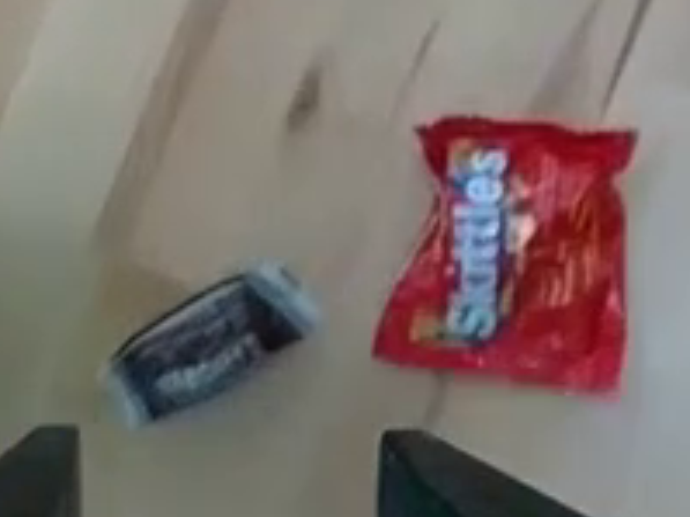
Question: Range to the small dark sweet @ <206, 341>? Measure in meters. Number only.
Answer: 0.338

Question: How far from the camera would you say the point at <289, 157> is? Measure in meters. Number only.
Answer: 0.356

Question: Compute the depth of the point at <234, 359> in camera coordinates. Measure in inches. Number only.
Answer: 13.2

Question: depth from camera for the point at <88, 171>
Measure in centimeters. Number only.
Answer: 35.9

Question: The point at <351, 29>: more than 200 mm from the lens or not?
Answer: yes

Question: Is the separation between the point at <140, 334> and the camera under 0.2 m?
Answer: no

